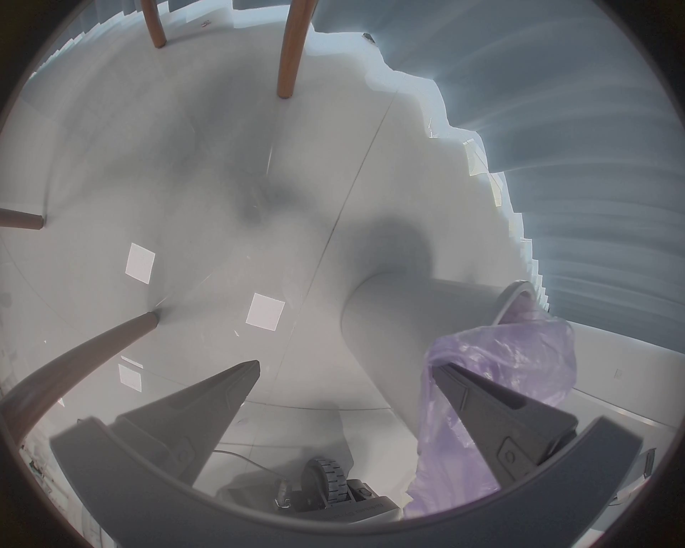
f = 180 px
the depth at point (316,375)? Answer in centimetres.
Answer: 33.5 centimetres, roughly.
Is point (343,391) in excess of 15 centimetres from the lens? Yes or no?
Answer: Yes
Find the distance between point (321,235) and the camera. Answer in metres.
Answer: Approximately 0.301 metres.
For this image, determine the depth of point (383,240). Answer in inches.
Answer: 13.6 inches from the camera.
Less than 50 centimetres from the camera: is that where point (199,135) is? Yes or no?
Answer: Yes
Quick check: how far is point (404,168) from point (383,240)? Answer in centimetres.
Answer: About 16.4 centimetres.
